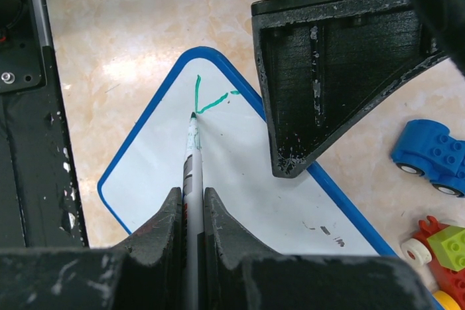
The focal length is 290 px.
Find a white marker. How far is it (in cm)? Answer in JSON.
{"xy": [193, 145], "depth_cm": 15.6}
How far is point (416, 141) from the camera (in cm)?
30.7
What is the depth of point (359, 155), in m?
0.335
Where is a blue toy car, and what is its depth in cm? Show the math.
Position in the image: (436, 155)
Edge pixels: (428, 179), (451, 137)
Span in the image = √((451 - 428)² + (179 - 137)²) = 48 px
Actual span ≈ 5.0 cm
Depth = focal length · actual span / span in the image = 290 · 5.0 / 48 = 30.2 cm
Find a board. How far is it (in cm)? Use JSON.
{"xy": [255, 199], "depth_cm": 18.3}
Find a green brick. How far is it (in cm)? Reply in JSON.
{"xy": [454, 259], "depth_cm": 28.2}
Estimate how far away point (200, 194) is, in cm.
12.3
